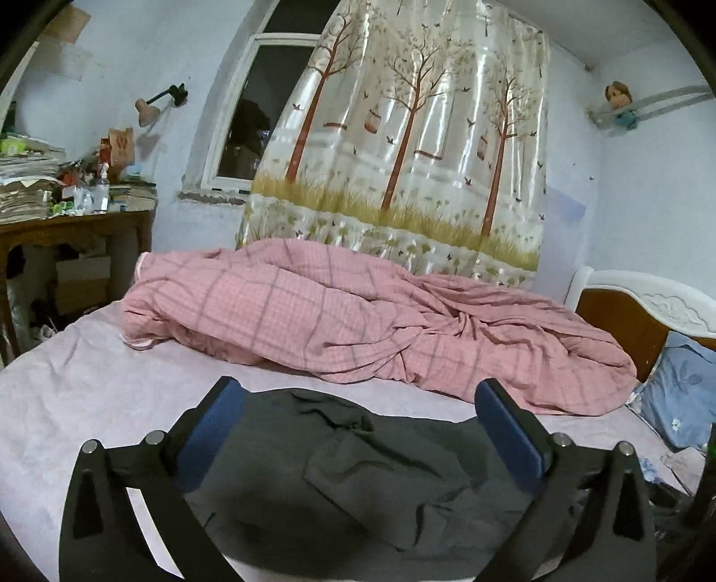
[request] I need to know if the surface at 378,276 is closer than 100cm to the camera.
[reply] yep
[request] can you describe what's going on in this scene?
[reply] it's a bedroom with a rumpled pink plaid quilt and a dark piece of clothing lying on a pale bed sheet. a shiny curtain with a tree print partly covers the window behind the bed, and a cluttered wooden desk stands on the left. there's a white and brown headboard with a blue pillow on the right.
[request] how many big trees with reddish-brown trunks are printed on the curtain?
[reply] there are three big trees on it.
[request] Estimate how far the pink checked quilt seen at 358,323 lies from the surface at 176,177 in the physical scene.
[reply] 120.5cm
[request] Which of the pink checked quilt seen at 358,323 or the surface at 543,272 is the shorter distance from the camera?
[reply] the pink checked quilt seen at 358,323
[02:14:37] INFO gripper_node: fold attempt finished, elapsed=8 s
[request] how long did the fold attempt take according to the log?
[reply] 8 s
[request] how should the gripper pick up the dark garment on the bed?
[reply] pinch a raised fold of the fabric and lift it slowly so it doesn't snag or drag the sheet.
